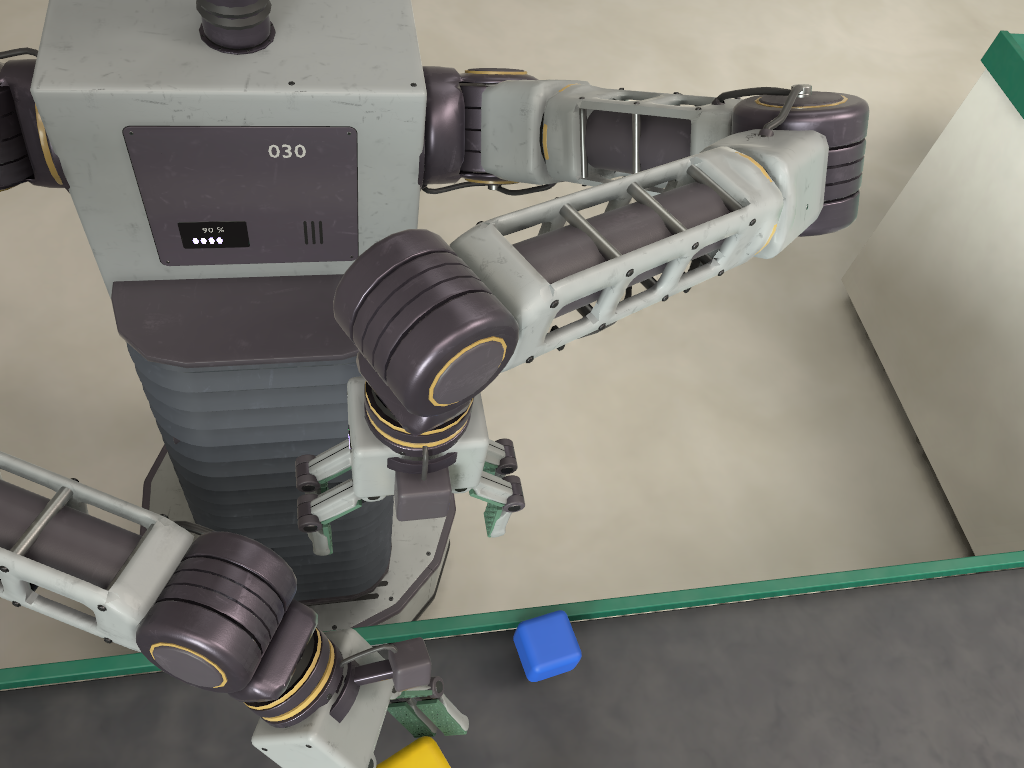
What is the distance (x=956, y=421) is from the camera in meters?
2.053

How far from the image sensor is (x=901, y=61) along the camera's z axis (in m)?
3.284

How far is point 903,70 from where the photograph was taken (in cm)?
325.1

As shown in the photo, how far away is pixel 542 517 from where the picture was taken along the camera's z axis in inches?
78.17

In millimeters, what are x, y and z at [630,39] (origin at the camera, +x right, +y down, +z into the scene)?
(431, -1252, 3115)

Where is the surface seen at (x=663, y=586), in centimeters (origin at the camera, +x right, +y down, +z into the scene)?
(34.1, 45.6, 193.1)

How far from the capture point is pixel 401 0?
2.862 ft

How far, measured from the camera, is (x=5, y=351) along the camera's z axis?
2034mm

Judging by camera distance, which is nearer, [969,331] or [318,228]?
[318,228]

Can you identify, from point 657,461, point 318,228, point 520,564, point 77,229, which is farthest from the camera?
point 77,229

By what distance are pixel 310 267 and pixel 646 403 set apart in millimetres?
1380

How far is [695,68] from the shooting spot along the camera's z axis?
3.070 m

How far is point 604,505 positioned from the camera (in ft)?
6.646

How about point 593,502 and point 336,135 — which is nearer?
point 336,135

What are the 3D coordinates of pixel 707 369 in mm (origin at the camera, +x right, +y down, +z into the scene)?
(525, -39, 2301)

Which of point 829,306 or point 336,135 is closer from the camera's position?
point 336,135

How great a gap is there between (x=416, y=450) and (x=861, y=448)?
1.986 m

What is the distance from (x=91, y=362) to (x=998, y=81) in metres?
2.151

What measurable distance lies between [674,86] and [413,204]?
2.344 m

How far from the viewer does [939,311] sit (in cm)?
208.8

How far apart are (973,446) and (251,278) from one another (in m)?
1.742

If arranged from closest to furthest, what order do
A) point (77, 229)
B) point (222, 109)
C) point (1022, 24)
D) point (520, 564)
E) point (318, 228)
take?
point (222, 109) < point (318, 228) < point (520, 564) < point (77, 229) < point (1022, 24)

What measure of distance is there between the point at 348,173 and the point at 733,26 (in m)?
2.842
